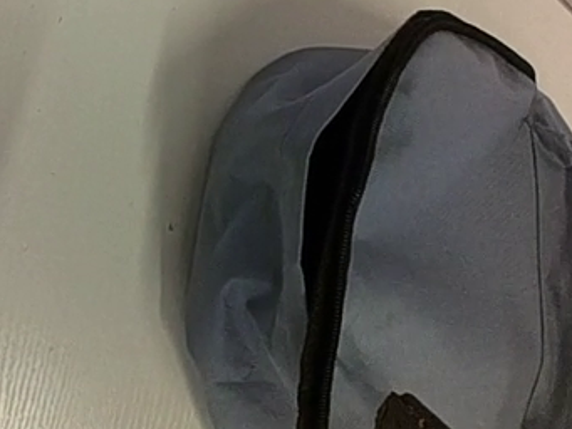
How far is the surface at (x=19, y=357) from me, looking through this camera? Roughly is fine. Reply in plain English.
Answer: The range from the camera to the surface at (x=19, y=357) is 0.25 meters.
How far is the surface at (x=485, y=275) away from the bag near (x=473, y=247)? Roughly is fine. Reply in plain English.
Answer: Going straight from the surface at (x=485, y=275) to the bag near (x=473, y=247) covers 0.02 meters.
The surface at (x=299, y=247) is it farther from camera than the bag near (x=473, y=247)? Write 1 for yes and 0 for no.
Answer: 0
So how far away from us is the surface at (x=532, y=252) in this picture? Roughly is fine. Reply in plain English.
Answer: Judging by eye, the surface at (x=532, y=252) is 0.32 meters from the camera.
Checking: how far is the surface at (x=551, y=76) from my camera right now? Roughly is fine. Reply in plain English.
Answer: The estimated depth of the surface at (x=551, y=76) from the camera is 0.58 meters.
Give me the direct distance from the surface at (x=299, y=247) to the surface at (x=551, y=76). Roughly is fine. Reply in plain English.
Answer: The distance from the surface at (x=299, y=247) to the surface at (x=551, y=76) is 0.50 meters.
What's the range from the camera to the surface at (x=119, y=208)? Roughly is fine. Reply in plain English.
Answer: Measured from the camera, the surface at (x=119, y=208) is 0.28 meters away.
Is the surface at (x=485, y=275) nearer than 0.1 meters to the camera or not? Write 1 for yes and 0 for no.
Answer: 0
